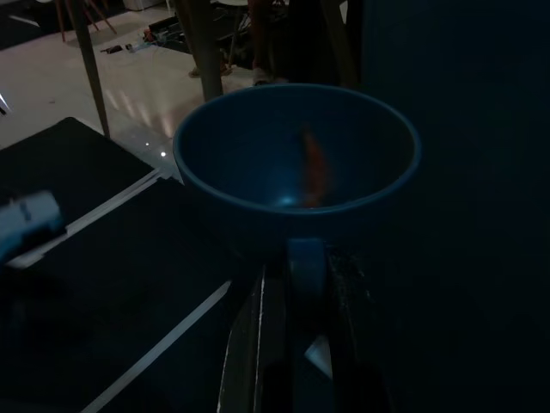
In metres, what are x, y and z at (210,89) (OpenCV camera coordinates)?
(-0.156, -0.277, 0.854)

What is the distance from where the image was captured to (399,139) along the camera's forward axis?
5.24 inches

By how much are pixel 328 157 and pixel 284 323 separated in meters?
0.116

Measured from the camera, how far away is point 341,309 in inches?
3.04

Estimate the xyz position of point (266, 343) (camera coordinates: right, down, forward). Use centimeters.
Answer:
(-0.2, 2.8, 7.0)

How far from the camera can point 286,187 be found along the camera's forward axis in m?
0.186

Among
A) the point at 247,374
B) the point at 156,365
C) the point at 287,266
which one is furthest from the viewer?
the point at 156,365

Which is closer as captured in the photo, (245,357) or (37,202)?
(245,357)

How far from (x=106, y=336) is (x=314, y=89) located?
3.143 feet

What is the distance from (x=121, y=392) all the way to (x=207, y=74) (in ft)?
2.551

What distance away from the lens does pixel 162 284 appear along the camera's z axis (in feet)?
3.223

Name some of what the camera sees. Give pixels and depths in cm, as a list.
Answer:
- bowl (296,163): 18.2 cm

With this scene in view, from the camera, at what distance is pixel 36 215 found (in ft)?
1.140

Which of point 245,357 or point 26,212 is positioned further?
point 26,212

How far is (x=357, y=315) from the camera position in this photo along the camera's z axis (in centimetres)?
7.5

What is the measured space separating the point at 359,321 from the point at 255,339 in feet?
0.073

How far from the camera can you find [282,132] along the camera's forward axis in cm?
17.4

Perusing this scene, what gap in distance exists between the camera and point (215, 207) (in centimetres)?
10.8
